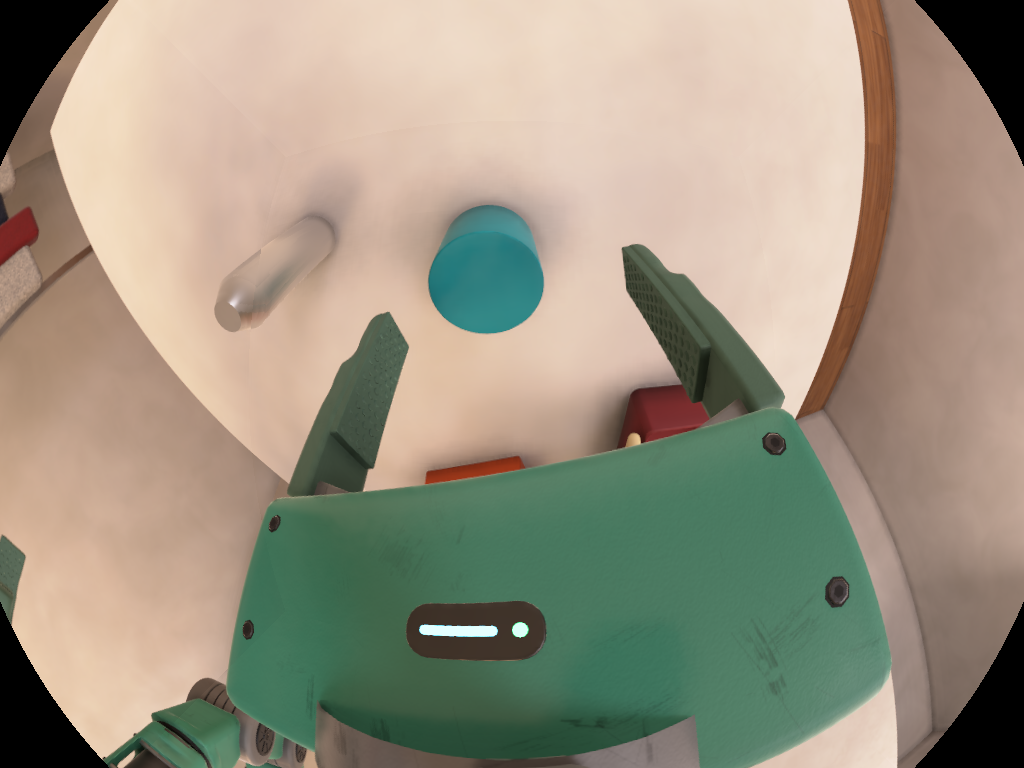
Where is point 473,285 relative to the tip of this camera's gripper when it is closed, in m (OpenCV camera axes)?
(-0.016, -0.010, 0.013)

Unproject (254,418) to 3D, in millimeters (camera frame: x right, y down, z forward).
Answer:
(-290, 39, 299)

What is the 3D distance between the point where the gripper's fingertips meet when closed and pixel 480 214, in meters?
0.06

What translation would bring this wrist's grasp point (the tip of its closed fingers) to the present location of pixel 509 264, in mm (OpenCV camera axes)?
(1, -18, 6)

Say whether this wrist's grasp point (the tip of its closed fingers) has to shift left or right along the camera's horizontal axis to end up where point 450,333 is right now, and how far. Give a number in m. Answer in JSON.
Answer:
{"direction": "left", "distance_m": 0.042}

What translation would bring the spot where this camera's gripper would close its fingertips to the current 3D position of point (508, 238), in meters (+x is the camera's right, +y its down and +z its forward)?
(0.001, -0.027, -0.003)

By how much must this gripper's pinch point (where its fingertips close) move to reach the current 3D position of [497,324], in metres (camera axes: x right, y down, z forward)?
(-0.005, 0.007, 0.029)

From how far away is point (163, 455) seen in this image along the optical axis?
89.2cm

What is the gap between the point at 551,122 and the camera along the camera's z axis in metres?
0.14

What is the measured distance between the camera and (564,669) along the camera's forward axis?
0.093ft

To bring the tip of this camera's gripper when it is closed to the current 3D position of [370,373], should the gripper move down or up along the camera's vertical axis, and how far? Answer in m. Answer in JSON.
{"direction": "down", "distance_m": 0.033}

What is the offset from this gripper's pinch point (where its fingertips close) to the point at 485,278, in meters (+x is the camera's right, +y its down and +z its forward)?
(-0.010, -0.012, 0.010)

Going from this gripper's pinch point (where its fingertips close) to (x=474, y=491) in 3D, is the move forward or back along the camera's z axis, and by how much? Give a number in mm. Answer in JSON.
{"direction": "back", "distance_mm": 91}

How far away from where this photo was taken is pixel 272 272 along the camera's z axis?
0.12 metres

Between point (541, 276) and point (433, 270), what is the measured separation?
2.00 inches

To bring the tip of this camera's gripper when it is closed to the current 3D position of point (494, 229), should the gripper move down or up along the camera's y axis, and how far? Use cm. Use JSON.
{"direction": "up", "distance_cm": 3.2}

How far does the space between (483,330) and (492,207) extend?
0.07 meters

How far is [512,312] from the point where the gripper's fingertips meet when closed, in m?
0.02

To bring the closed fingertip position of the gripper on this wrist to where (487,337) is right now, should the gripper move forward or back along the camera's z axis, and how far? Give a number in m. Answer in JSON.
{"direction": "forward", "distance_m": 0.101}

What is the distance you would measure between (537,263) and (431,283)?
0.167 ft
